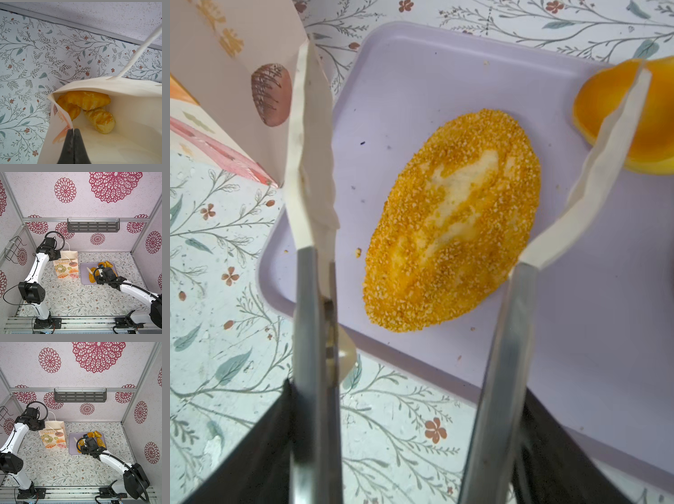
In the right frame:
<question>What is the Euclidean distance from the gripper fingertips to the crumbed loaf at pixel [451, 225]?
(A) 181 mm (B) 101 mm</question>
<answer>B</answer>
